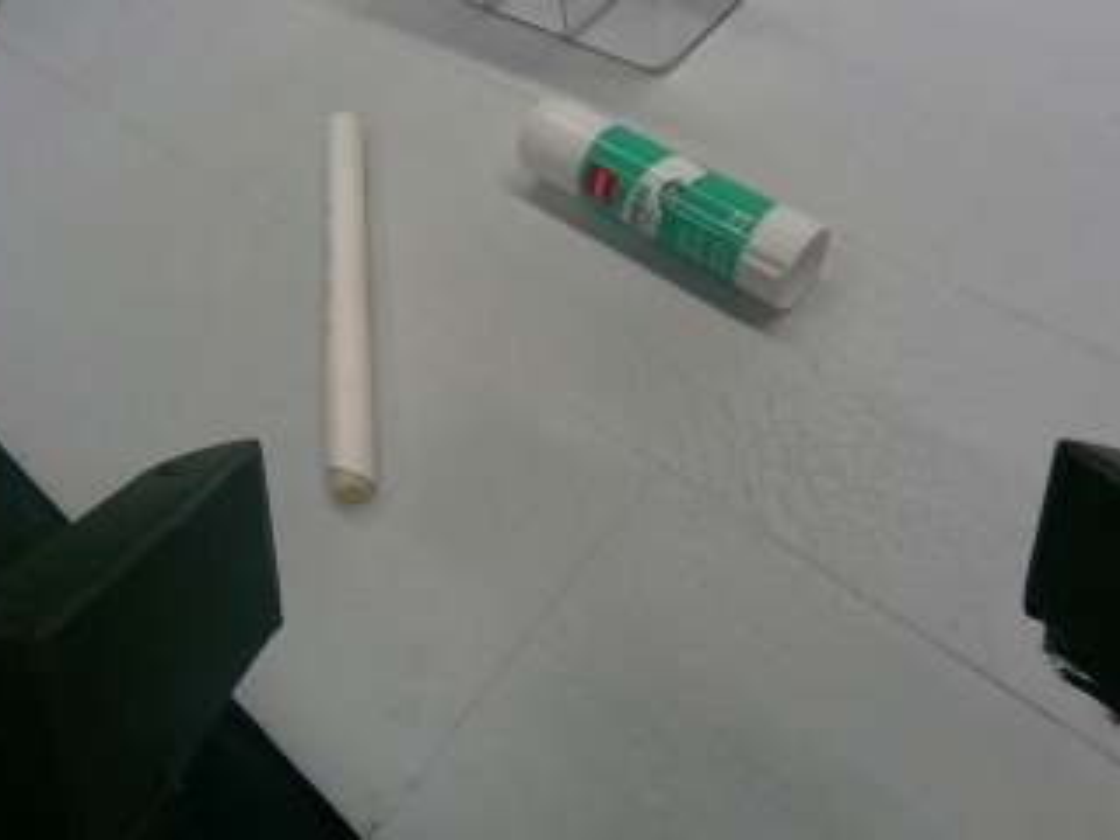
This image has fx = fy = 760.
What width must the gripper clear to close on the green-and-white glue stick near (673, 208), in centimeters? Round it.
2
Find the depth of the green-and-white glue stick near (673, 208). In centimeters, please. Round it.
21
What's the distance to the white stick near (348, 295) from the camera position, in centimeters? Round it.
23
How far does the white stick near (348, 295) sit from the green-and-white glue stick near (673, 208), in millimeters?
98
